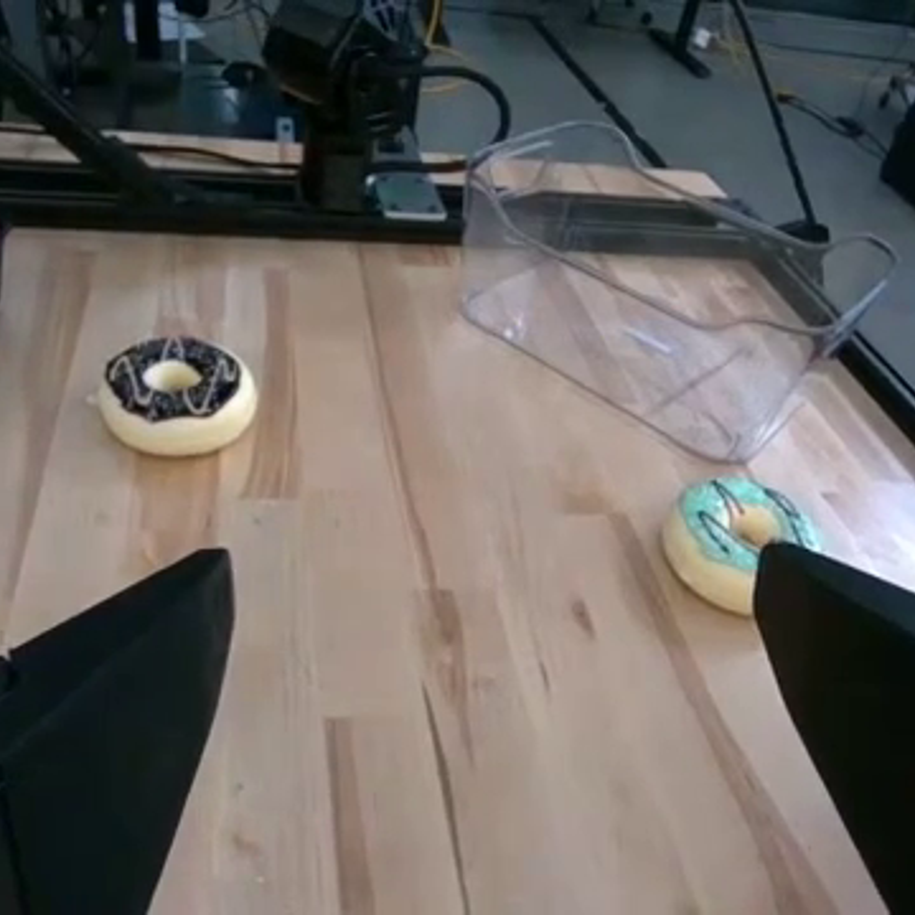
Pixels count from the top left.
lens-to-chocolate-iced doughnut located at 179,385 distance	17.7 inches
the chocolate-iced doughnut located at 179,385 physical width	3.1 inches
